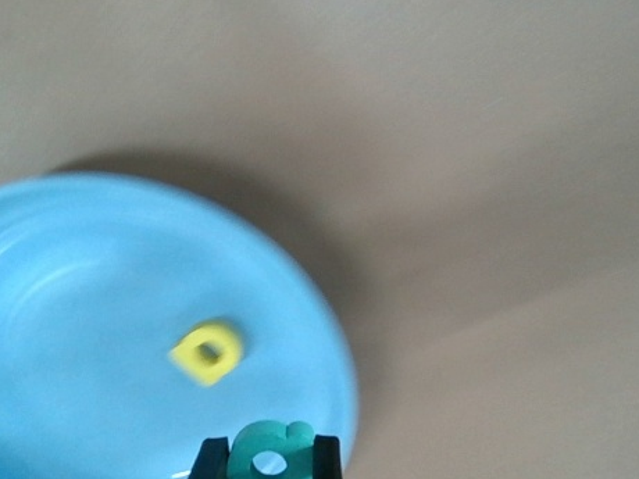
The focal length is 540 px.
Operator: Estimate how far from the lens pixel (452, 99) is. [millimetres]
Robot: 202
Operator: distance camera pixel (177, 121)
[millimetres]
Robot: 202
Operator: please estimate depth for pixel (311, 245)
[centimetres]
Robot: 22.0
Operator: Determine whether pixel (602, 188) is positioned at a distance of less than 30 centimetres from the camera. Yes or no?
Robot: Yes
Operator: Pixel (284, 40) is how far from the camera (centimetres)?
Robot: 19.4
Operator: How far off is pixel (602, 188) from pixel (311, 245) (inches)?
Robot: 4.6
